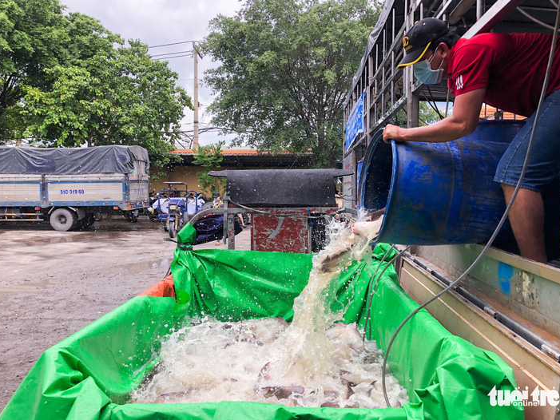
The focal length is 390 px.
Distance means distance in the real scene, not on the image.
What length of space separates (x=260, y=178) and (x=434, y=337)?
2694mm

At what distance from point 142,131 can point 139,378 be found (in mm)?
15665

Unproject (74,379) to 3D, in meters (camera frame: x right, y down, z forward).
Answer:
(-0.80, 0.66, 1.51)

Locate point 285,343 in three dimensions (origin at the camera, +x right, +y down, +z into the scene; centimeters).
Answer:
(4, 105, 306)

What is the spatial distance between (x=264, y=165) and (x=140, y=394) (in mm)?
19187

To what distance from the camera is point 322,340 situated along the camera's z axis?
2.81 m

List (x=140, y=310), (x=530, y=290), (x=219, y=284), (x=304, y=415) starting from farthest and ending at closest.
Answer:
(x=219, y=284), (x=140, y=310), (x=530, y=290), (x=304, y=415)

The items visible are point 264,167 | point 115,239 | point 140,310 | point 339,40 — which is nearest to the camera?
point 140,310

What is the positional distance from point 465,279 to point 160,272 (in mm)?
6060

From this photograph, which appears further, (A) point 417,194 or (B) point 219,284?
(B) point 219,284

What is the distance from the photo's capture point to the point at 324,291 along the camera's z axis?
304cm

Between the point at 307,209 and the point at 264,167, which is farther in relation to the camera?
the point at 264,167

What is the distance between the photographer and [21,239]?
37.7 feet

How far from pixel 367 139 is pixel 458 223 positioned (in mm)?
6103

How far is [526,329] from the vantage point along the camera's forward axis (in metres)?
1.43

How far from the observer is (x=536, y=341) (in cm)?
135

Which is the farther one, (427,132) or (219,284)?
(219,284)

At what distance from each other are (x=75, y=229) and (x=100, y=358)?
1364 centimetres

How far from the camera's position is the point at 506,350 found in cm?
148

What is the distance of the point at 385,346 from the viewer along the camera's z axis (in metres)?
2.57

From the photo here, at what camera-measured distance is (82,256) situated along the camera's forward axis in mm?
8679

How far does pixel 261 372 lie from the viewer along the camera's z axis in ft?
8.72

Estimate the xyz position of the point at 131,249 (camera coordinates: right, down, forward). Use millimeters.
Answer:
(-3750, 998, 9832)
